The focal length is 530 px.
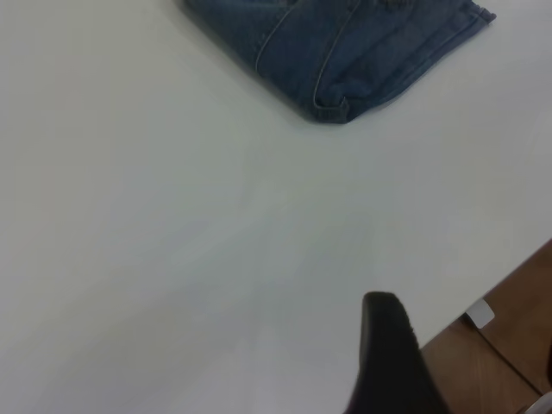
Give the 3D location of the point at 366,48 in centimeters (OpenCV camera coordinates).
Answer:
(8.8, -17.1, 55.0)

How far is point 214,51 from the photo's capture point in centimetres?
57.6

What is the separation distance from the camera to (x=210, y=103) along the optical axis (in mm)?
540

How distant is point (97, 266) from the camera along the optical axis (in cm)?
44.6

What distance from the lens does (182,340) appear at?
1.373 feet

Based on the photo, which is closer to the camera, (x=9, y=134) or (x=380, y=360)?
(x=380, y=360)

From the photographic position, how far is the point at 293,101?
0.535 m

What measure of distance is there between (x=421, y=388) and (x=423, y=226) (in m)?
0.409

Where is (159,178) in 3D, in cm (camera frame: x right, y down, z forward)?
(-11.4, -3.3, 49.3)

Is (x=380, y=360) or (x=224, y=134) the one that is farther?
(x=224, y=134)

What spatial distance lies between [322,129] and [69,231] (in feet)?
0.838

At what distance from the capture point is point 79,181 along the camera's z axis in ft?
1.596

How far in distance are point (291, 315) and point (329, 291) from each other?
39 mm

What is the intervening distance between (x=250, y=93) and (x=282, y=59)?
47 millimetres

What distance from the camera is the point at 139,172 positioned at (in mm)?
495

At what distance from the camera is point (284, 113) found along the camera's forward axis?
0.538 metres

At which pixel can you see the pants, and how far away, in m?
(345,52), 0.542 m
